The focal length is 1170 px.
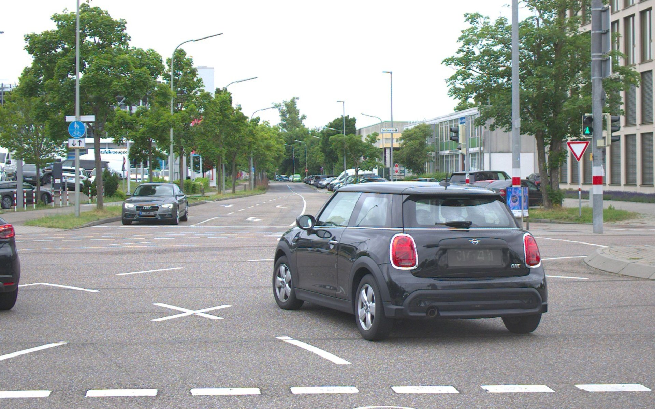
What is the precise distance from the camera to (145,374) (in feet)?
28.9

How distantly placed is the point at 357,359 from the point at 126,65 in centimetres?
3407

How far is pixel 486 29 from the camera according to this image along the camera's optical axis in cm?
4817

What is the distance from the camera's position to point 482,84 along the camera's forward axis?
45.4m

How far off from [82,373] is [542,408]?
11.4 feet

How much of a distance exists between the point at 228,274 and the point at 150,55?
29167 mm

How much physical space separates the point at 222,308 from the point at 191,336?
2142mm

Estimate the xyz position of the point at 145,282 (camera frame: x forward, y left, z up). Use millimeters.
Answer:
(15672, 2405, -1100)

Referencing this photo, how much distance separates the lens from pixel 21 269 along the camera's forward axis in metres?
11.9

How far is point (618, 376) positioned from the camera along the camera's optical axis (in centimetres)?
899

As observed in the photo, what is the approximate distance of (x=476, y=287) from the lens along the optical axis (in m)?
10.0

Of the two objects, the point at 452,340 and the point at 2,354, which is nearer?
the point at 2,354

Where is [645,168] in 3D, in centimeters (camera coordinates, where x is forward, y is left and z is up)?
(6823, -1871, 186)

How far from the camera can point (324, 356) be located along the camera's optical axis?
9.73 meters

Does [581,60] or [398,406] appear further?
[581,60]

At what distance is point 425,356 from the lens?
32.1 ft

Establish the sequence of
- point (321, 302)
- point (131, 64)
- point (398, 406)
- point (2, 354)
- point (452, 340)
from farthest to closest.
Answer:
point (131, 64)
point (321, 302)
point (452, 340)
point (2, 354)
point (398, 406)

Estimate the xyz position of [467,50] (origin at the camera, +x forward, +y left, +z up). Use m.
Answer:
(45.15, -5.50, 5.74)

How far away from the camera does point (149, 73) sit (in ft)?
139

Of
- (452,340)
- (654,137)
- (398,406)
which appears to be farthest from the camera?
(654,137)

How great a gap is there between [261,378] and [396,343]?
184 centimetres

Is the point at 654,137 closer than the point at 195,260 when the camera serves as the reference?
No

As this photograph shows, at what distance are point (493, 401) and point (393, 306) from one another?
2292 mm
